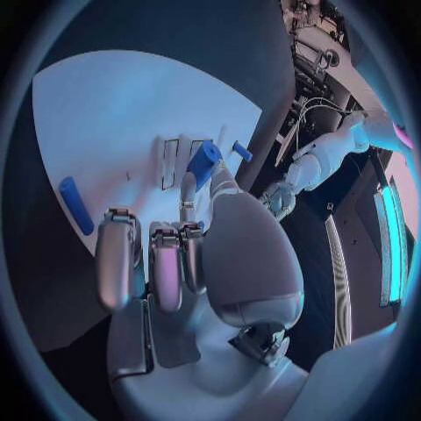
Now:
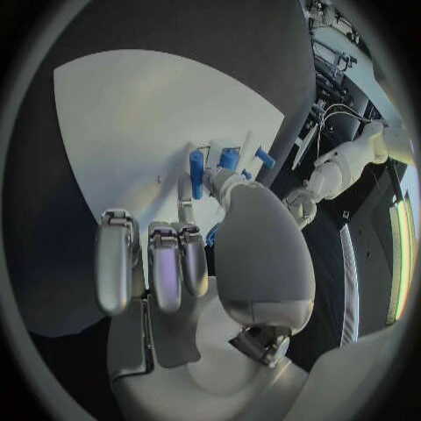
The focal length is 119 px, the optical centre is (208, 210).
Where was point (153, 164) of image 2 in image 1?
[122, 160]
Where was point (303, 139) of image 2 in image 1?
[284, 136]
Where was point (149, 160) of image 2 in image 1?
[119, 157]
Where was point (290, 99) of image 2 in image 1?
[268, 94]
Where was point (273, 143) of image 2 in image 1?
[251, 138]
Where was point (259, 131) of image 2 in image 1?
[235, 125]
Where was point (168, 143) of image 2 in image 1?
[137, 138]
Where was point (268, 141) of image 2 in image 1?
[247, 136]
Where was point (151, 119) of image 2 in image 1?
[119, 115]
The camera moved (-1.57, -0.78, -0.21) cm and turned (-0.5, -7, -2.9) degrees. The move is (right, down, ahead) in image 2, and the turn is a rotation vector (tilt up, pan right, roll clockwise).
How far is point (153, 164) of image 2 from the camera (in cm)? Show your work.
Match in image 1: (122, 160)
Lens distortion: too large to triangulate
Estimated depth ≈ 10.8 cm
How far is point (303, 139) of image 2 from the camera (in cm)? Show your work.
Match in image 1: (284, 136)
Lens distortion: too large to triangulate
Estimated depth ≈ 115.1 cm
